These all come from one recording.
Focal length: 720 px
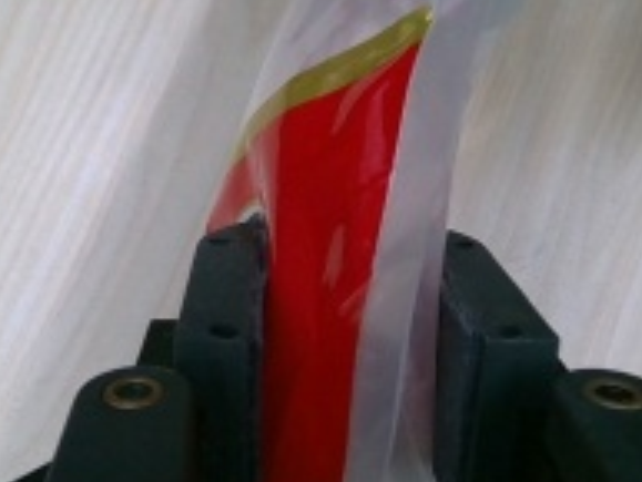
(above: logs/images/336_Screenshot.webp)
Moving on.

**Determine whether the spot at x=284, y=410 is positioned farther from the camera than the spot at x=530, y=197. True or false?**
False

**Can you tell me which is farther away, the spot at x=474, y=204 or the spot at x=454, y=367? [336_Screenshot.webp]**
The spot at x=474, y=204

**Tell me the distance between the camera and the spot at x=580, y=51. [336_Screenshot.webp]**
35.4 cm

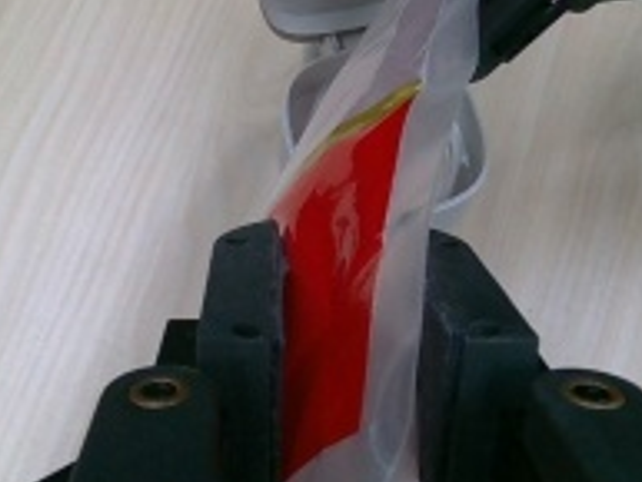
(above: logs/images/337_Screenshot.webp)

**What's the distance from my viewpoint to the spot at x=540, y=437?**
7.5 cm

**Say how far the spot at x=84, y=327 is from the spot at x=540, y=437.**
30.8 cm

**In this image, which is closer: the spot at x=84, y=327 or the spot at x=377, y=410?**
The spot at x=377, y=410

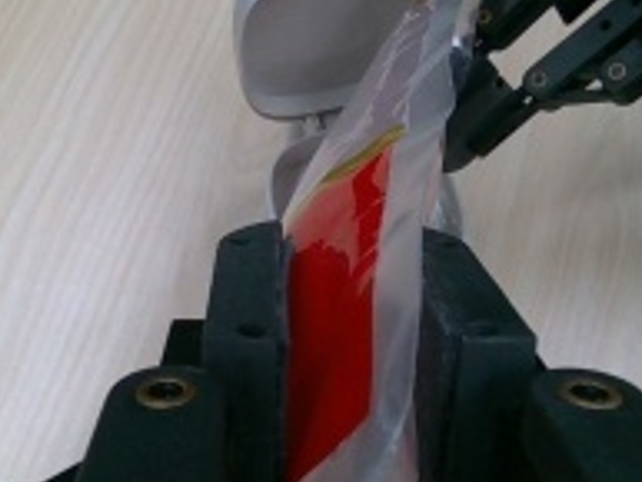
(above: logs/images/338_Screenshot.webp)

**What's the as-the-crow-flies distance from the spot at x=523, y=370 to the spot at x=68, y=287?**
32.9 cm

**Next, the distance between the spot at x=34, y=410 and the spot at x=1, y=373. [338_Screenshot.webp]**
2.6 cm

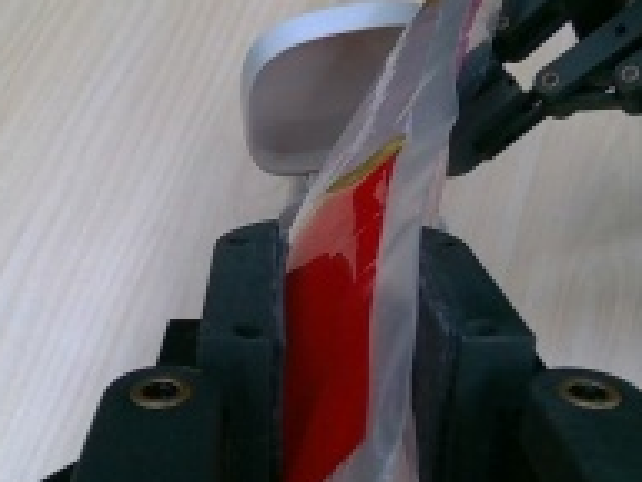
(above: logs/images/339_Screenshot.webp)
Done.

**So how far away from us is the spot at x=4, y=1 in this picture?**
46.4 cm

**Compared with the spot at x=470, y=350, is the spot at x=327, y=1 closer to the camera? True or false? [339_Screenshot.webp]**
False

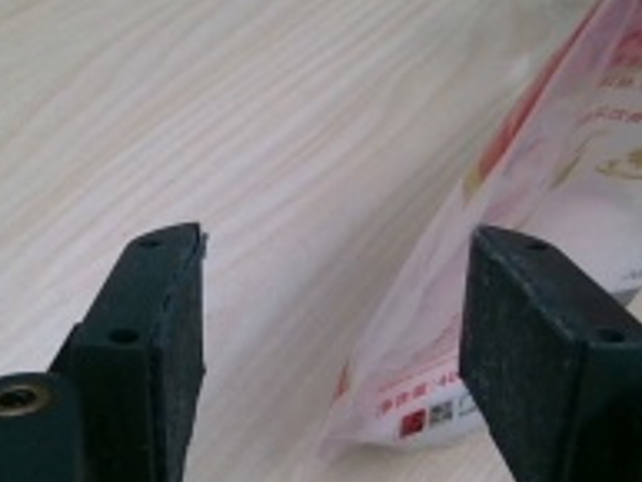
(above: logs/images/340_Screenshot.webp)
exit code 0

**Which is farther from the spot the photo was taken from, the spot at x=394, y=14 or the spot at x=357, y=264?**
The spot at x=394, y=14

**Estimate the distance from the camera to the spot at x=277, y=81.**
32.4 cm

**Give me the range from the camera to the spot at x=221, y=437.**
22.3 cm

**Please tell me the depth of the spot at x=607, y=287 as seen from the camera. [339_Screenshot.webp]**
40.7 cm

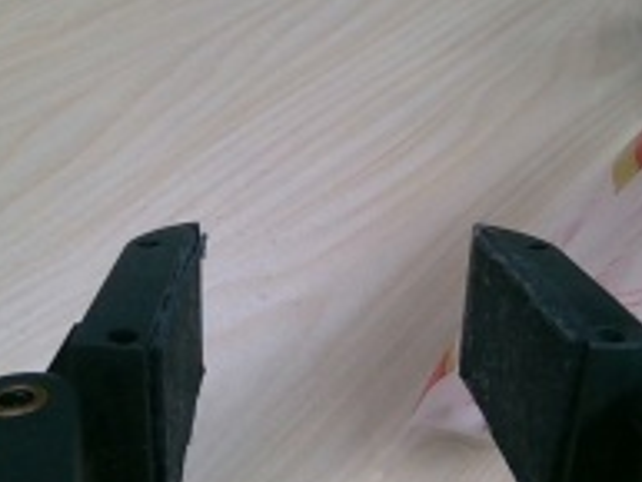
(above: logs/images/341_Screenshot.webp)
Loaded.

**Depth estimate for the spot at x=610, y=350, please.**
7.3 cm

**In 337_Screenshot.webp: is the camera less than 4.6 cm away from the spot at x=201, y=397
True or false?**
False

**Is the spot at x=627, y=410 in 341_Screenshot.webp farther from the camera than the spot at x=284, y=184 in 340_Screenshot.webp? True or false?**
False

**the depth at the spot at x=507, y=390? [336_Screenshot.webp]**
8.4 cm

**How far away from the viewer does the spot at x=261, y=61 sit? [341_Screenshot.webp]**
33.4 cm

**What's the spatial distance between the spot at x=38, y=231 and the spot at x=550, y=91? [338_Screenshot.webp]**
27.1 cm

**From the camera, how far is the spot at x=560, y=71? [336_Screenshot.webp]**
35.0 cm

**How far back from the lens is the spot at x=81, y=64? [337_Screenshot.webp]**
40.2 cm

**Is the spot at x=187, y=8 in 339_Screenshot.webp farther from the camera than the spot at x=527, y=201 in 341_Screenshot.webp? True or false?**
True

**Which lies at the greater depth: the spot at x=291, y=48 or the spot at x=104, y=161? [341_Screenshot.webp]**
The spot at x=291, y=48

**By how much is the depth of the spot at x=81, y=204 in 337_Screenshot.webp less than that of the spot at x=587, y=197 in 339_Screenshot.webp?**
5.9 cm

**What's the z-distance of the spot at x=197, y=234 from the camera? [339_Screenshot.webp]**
40.2 cm

